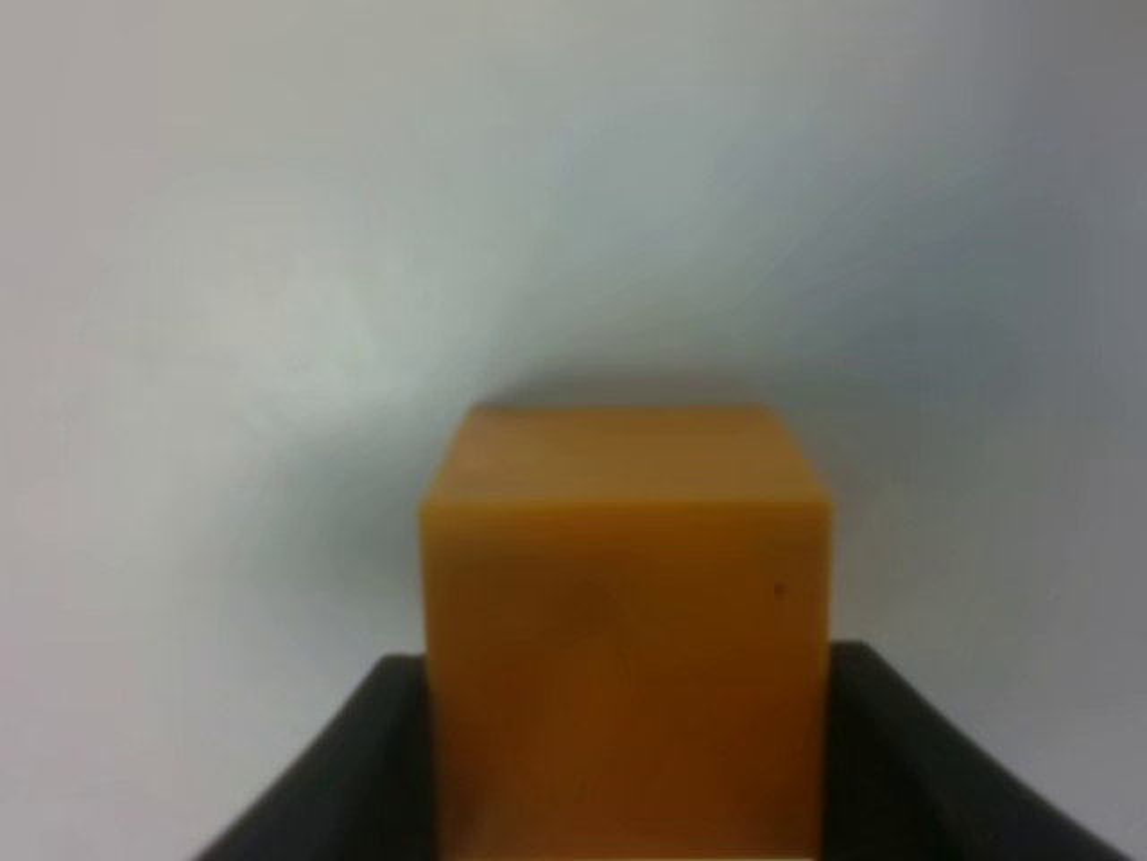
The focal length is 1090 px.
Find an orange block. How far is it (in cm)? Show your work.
Pixel: (628, 560)
Endpoints: (427, 635), (827, 632)
Apparent size = √((827 − 427)² + (635 − 632)²) = 400 px
True size ≈ 4.3 cm
Depth = focal length × true size ÷ apparent size = 1090 × 4.3 ÷ 400 = 11.7 cm
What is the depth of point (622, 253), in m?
0.133
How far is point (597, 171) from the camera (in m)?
0.129
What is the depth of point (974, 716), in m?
0.109
